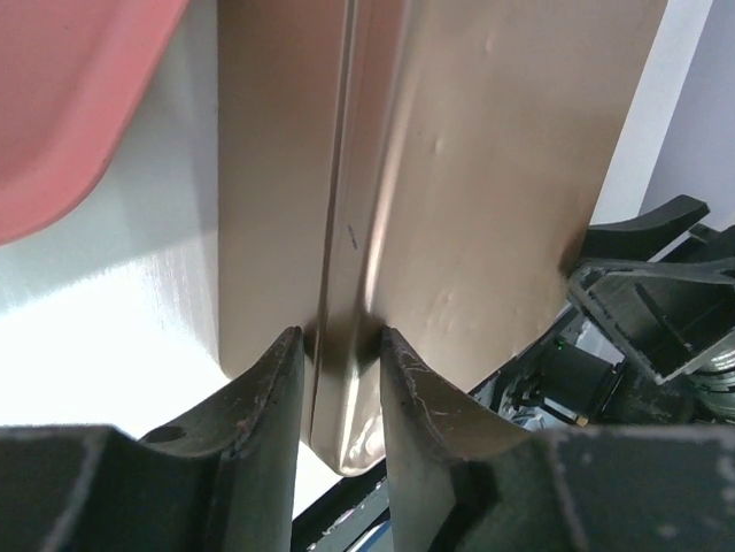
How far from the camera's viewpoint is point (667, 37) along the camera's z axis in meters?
0.469

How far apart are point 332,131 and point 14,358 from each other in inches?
4.18

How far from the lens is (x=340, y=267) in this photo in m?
0.127

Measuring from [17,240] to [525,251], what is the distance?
174 mm

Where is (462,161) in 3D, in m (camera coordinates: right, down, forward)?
(0.026, -0.032, 0.139)

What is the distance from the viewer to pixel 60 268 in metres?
0.131

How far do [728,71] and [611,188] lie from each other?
0.225m

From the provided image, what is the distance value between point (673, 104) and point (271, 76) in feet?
2.021

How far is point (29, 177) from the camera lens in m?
0.115

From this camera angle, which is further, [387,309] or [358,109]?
[387,309]

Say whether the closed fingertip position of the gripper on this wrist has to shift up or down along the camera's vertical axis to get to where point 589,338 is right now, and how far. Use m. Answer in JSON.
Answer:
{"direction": "down", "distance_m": 0.056}

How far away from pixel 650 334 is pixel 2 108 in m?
0.290

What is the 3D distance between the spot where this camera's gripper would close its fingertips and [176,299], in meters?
0.059

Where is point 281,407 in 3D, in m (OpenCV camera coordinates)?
(-0.016, 0.025, 0.093)

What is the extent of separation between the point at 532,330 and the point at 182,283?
17.4 cm

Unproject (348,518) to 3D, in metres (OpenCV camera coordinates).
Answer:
(-0.013, 0.163, 0.330)

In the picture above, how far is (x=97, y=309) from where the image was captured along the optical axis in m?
0.143

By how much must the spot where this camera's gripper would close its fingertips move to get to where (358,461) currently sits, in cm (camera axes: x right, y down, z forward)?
(0.5, 4.2, 1.0)

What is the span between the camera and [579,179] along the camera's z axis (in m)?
0.221

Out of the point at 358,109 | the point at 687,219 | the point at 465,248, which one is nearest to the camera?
the point at 358,109

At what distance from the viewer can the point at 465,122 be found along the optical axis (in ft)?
0.434

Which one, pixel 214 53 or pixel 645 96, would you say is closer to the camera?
pixel 214 53

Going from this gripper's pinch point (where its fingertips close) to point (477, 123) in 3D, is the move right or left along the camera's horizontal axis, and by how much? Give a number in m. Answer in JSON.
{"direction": "right", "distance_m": 0.038}

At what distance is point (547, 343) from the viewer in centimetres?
51.2

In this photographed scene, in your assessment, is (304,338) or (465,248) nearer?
(304,338)

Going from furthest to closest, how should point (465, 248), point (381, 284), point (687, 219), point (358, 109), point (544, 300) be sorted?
point (687, 219)
point (544, 300)
point (465, 248)
point (381, 284)
point (358, 109)

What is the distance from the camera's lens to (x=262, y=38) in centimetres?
12.6
